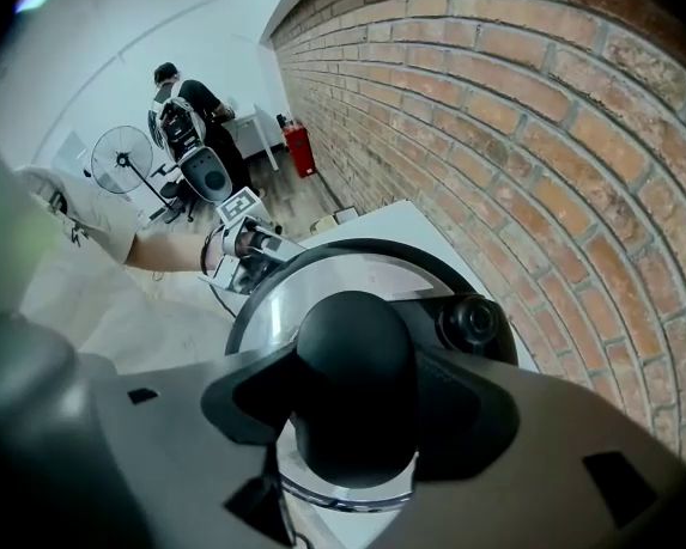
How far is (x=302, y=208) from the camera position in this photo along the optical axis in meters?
1.582

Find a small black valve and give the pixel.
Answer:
(469, 323)

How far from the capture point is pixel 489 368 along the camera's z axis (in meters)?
0.060

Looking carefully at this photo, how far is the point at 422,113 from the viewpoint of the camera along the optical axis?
29.4 centimetres

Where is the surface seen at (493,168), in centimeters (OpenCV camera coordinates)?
(26.3, -18.3, 22.3)

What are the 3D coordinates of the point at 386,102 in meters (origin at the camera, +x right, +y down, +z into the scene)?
(0.114, -0.484, 0.373)

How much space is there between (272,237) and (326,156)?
1.247 m

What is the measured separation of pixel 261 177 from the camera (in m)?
1.939

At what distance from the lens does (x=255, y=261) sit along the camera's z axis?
0.819ft

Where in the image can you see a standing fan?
[122, 154]

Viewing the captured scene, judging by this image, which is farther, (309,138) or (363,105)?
(309,138)

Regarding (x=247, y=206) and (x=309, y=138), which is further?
(x=309, y=138)

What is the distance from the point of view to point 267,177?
1.915 meters

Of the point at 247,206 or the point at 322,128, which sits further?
the point at 322,128

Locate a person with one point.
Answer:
[194,105]

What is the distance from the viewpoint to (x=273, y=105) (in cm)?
159.6

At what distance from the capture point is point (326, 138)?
99.8 centimetres

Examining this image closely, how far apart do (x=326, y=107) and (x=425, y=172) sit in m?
0.792

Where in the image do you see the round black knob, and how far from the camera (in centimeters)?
[354, 359], 9.1 centimeters

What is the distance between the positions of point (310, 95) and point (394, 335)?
1.440 metres

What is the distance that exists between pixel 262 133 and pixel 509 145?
2.279m
